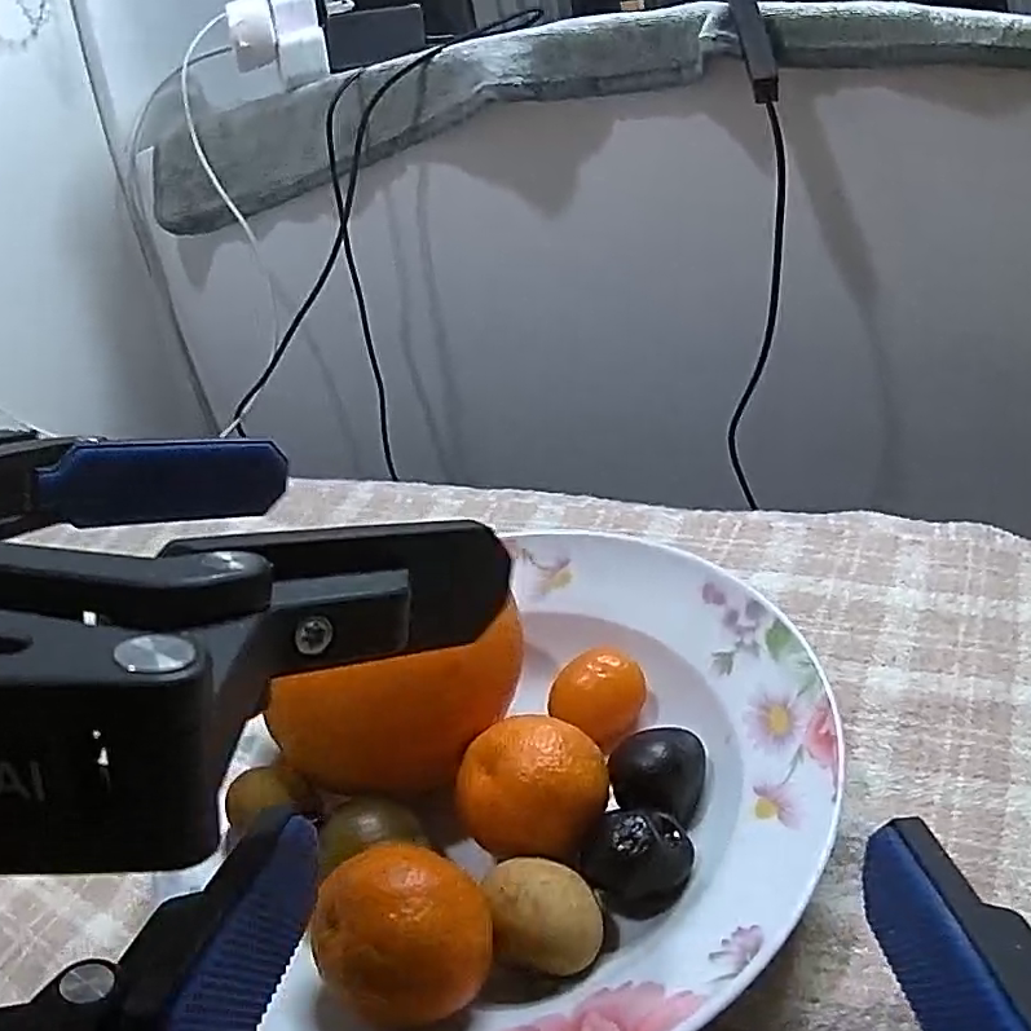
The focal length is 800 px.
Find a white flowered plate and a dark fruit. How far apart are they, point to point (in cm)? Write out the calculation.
White flowered plate: at (732, 672), depth: about 21.3 cm
Dark fruit: at (660, 765), depth: about 18.9 cm
Offset across the image: about 3.0 cm
Depth offset = 21.3 - 18.9 = 2.4 cm
Distance = sqrt(offset across the image^2 + depth offset^2) = sqrt(3.0^2 + 2.4^2) = 3.8 cm
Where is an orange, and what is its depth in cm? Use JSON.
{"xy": [401, 928], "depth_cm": 13.9}
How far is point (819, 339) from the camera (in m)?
0.401
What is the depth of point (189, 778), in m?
0.061
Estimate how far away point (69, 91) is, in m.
0.411
